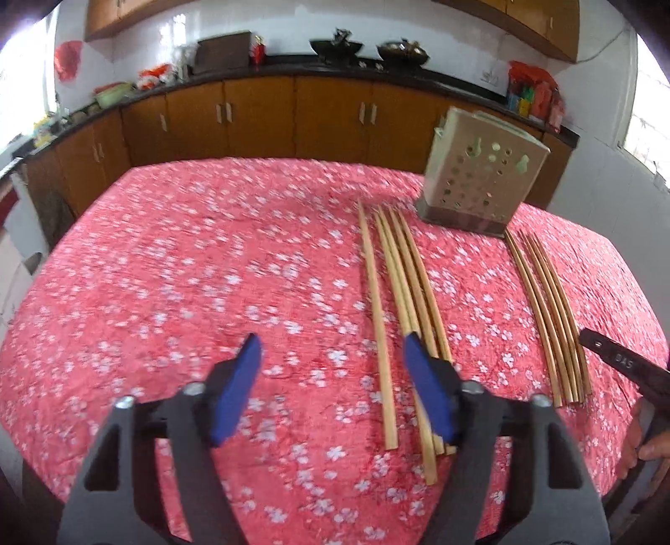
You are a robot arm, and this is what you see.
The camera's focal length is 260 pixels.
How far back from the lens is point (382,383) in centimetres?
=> Its depth is about 15.0 cm.
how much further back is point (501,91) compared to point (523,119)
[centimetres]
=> Looks like 27.4 cm.
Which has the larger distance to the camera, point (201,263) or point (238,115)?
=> Point (238,115) is the farther one.
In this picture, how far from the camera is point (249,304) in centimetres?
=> I'd say 18.7 cm.
